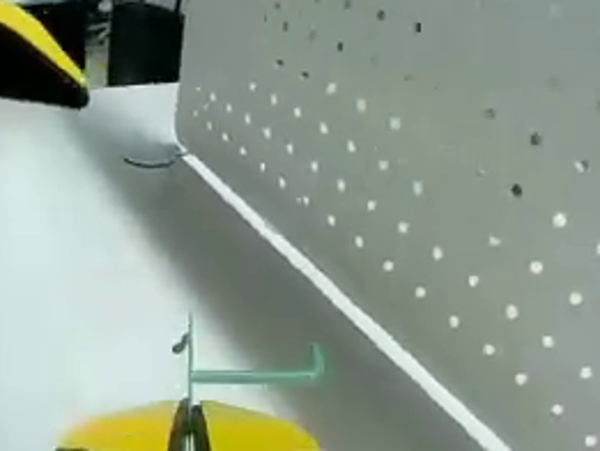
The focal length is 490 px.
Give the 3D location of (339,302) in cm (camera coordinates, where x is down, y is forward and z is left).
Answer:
(5.0, 31.8, -2.7)

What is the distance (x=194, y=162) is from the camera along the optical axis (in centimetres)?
44.9

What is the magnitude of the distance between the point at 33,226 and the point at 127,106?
267mm

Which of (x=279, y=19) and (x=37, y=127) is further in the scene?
(x=37, y=127)

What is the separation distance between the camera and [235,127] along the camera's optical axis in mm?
373

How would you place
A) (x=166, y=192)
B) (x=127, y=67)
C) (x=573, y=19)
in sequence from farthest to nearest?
1. (x=127, y=67)
2. (x=166, y=192)
3. (x=573, y=19)

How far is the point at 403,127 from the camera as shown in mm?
254

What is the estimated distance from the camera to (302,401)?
0.810 ft

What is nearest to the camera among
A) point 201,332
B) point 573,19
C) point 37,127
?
point 573,19

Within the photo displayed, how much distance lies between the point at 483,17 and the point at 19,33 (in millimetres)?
194

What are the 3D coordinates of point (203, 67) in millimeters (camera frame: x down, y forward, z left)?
(-134, 394, 79)

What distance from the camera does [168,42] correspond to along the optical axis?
2371 millimetres

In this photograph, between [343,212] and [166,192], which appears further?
[166,192]

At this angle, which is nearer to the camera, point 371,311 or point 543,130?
point 543,130

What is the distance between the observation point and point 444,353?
10.24 inches

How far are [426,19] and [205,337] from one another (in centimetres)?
20.7

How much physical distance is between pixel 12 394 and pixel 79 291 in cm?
8.7

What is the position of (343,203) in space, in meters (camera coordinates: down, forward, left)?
(-0.013, 0.301, -0.027)

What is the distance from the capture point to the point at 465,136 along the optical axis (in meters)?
0.227

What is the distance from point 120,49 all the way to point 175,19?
15.04 inches

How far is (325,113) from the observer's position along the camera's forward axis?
297 mm

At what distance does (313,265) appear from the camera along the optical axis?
33.4 cm

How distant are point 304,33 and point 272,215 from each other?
0.437ft
